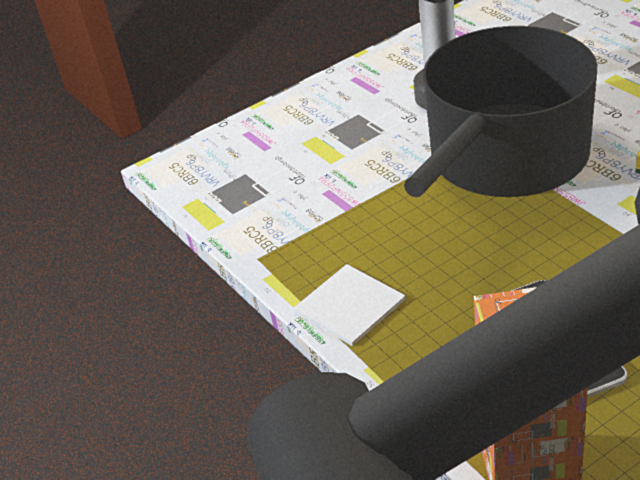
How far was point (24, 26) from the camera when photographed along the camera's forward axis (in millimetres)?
3302

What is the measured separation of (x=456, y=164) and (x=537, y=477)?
44.5 centimetres

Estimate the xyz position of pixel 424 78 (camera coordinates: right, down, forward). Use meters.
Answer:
(0.122, -0.189, 1.157)

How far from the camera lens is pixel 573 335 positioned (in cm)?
38.9

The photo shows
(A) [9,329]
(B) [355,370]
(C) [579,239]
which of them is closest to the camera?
(B) [355,370]

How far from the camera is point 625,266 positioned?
15.43 inches

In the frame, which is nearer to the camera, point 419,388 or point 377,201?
point 419,388

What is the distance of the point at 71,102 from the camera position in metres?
2.881

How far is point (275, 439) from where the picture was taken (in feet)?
1.340

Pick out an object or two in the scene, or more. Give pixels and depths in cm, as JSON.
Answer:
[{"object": "pot", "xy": [508, 87], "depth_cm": 127.6}]

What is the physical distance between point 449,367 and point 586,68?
857 mm

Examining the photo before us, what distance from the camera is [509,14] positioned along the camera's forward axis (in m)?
1.478

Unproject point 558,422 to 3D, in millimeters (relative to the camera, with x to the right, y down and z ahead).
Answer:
(186, 143, 772)

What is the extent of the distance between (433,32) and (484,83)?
0.096 metres

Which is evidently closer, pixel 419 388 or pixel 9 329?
pixel 419 388

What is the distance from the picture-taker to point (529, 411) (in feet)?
1.300

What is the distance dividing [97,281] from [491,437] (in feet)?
6.374

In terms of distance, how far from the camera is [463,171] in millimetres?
1155
